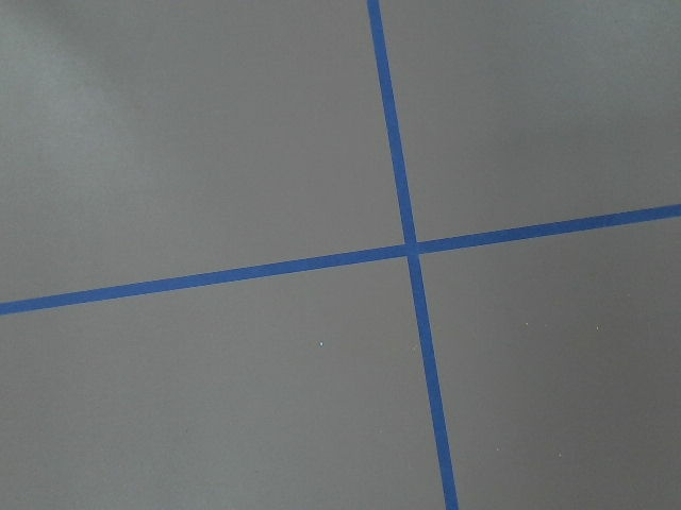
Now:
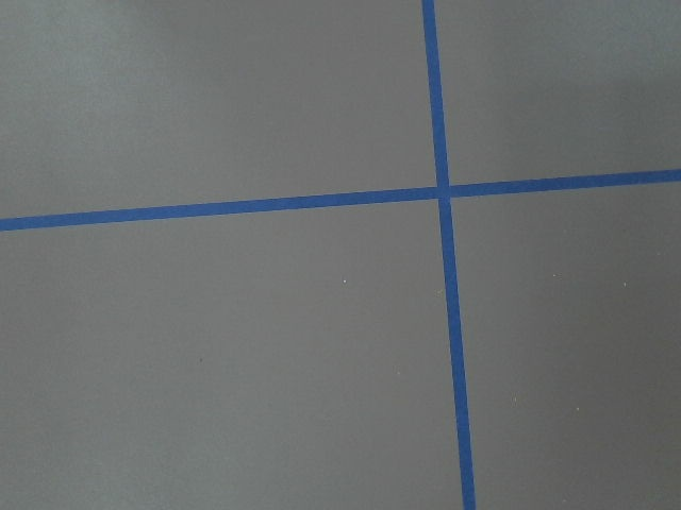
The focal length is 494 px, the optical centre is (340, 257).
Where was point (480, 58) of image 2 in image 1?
[437, 116]
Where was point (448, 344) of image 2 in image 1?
[427, 399]
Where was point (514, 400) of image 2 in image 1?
[496, 450]
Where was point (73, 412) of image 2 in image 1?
[69, 488]
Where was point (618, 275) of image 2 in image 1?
[590, 319]
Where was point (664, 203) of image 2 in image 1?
[631, 244]
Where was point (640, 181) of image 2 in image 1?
[604, 224]
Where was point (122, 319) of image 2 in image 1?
[109, 394]
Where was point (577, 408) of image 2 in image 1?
[559, 454]
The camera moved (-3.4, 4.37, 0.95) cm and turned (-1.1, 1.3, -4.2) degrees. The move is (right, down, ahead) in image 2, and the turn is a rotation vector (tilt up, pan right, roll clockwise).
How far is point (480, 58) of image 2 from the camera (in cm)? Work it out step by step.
Match in image 1: (437, 116)
Lens distortion: small
Corrected for the turn = (437, 116) rotated by (1.1, -1.3, 4.2) degrees = (436, 113)
Disparity in y = 113 − 58 = 55 px
Pixels from centre = 113 − 257 = -144 px
Depth = (focal length × move down − pixels from centre × move ahead) / disparity = (494 × 4.37 − (-144) × 0.95) / 55 = (2158.78 − (-136.8)) / 55 = 2295.58 / 55 = 41.7 cm
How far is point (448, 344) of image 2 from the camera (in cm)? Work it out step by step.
Match in image 1: (427, 399)
Lens distortion: small
Corrected for the turn = (427, 399) rotated by (1.1, -1.3, 4.2) degrees = (405, 394)
Disparity in y = 394 − 344 = 50 px
Pixels from centre = 394 − 257 = 137 px
Depth = (focal length × move down − pixels from centre × move ahead) / disparity = (494 × 4.37 − 137 × 0.95) / 50 = (2158.78 − 130.15) / 50 = 2028.63 / 50 = 40.6 cm
